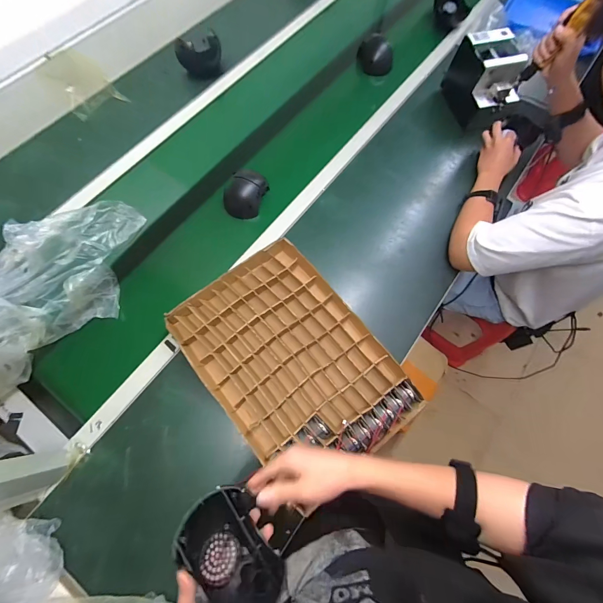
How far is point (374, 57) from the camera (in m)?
0.90
